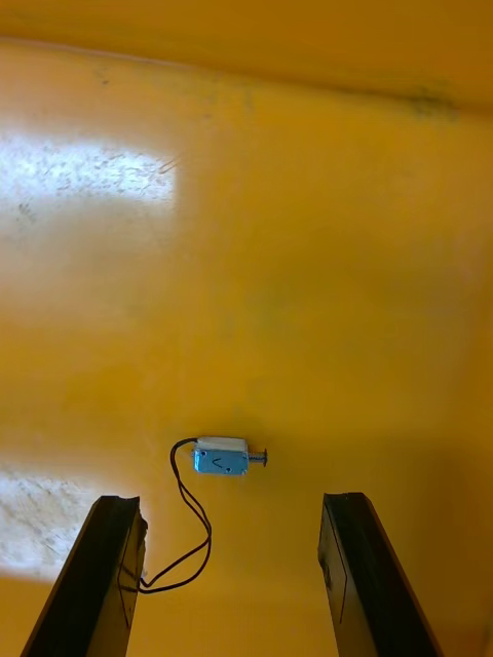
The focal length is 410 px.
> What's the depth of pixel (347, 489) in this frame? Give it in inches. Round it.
About 7 inches.
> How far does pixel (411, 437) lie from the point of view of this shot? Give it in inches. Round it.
About 6 inches.
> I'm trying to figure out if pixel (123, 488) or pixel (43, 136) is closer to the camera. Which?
Pixel (43, 136).
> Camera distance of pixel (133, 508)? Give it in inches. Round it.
About 4 inches.
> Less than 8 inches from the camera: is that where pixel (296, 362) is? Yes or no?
Yes.
